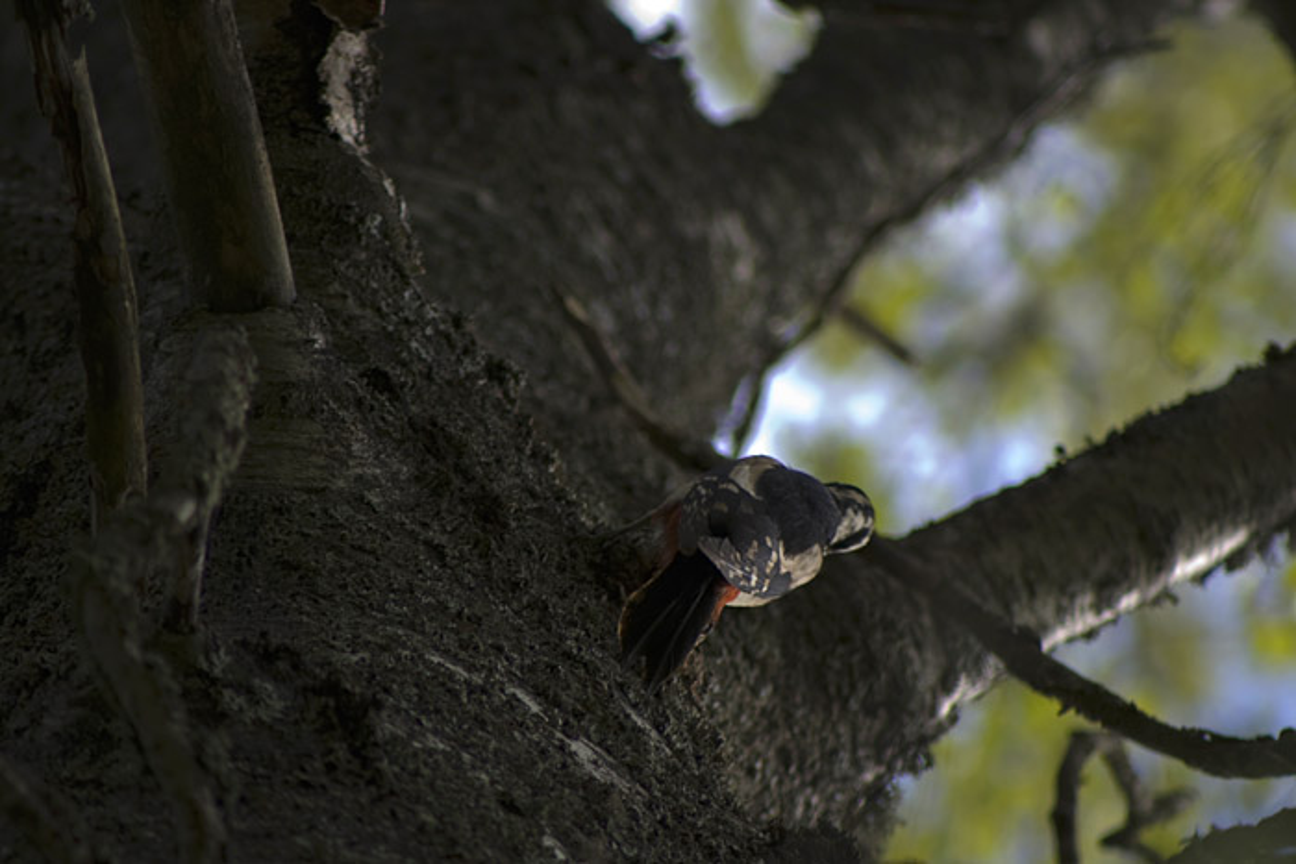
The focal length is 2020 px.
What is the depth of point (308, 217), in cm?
134.3
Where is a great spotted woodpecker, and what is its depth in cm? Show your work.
Position in the image: (735, 554)
Opposite edges: (621, 639), (845, 483)
Span in pixels = √((845 - 621)² + (639 - 483)²) = 273 px
True span ≈ 17.6 cm
Distance from the camera = focal length × true span / span in pixels = 2020 × 17.6 / 273 = 130.2 cm
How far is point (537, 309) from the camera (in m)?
1.72
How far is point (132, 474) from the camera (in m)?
1.11
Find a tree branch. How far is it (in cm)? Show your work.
Position in the image: (635, 394)
Opposite edges: (552, 289), (700, 470)
Span in pixels = √((700 - 552)² + (470 - 289)²) = 234 px
True span ≈ 18.8 cm
Distance from the camera = focal length × true span / span in pixels = 2020 × 18.8 / 234 = 162.3 cm
